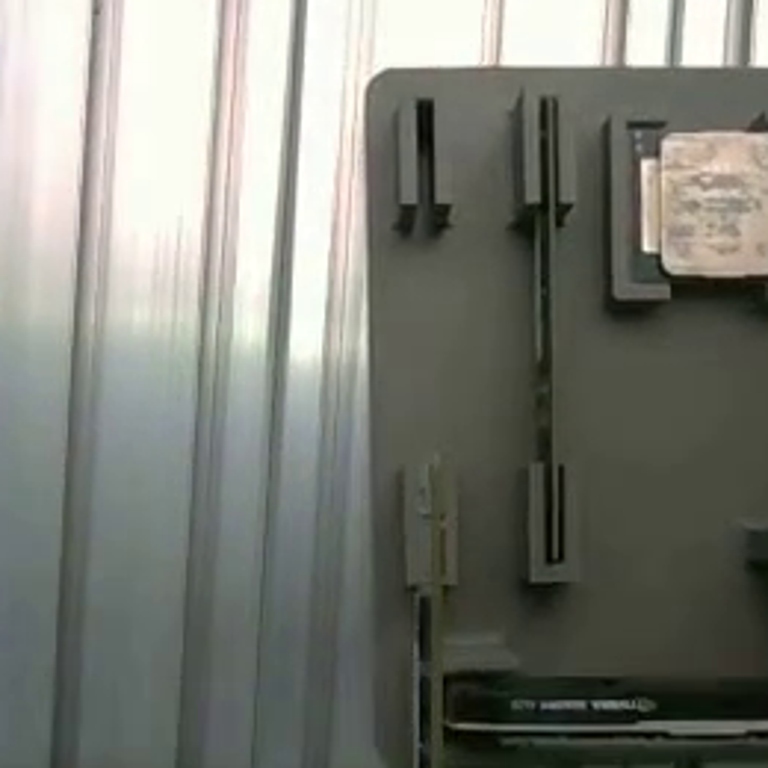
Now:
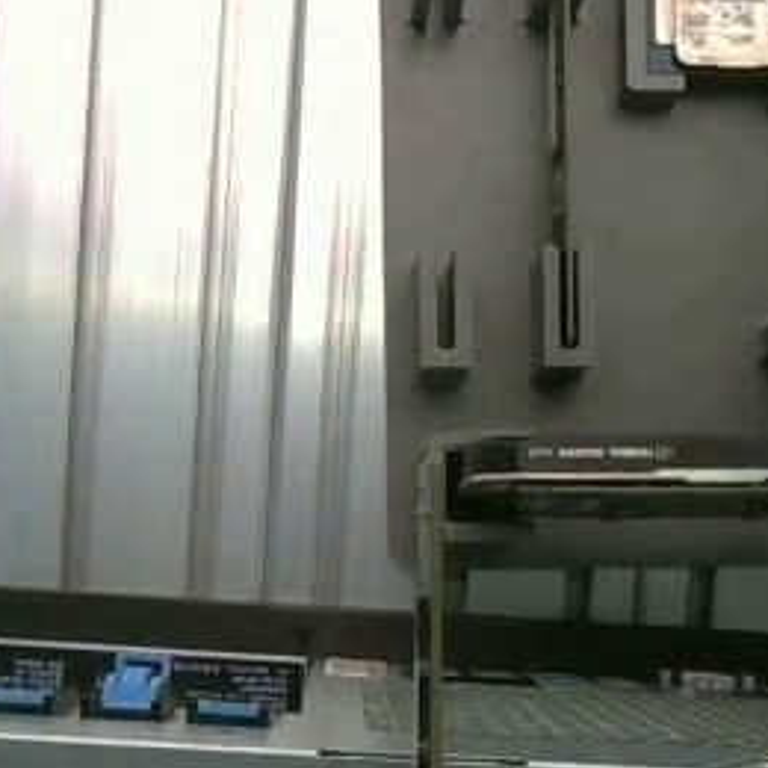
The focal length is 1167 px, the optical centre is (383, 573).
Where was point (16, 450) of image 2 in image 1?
[5, 651]
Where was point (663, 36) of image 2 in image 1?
[648, 245]
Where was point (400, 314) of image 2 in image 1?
[386, 521]
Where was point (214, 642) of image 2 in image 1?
out of view
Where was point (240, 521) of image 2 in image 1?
[228, 720]
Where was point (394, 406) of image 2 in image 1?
[380, 611]
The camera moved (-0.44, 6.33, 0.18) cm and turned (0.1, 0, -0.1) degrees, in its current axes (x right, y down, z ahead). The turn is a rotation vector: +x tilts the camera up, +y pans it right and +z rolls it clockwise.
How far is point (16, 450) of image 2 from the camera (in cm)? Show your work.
Match in image 1: (5, 651)
Lens distortion: small
Without the rotation = (5, 651) rotated by (-0.1, 0, 0.1) degrees = (5, 652)
Disparity in y = 652 - 450 = 202 px
Pixels from centre = 652 - 573 = 79 px
Depth = (focal length * move down - pixels from centre * move ahead) / disparity = (1167 * 6.33 - 79 * 0.18) / 202 = (7387.11 - 14.22) / 202 = 7372.89 / 202 = 36.5 cm
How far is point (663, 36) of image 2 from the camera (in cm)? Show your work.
Match in image 1: (648, 245)
Lens distortion: small
Without the rotation = (648, 245) rotated by (-0.1, 0, 0.1) degrees = (648, 248)
Disparity in y = 248 - 36 = 212 px
Pixels from centre = 248 - 573 = -325 px
Depth = (focal length * move down - pixels from centre * move ahead) / disparity = (1167 * 6.33 - (-325) * 0.18) / 212 = (7387.11 - (-58.5)) / 212 = 7445.61 / 212 = 35.1 cm
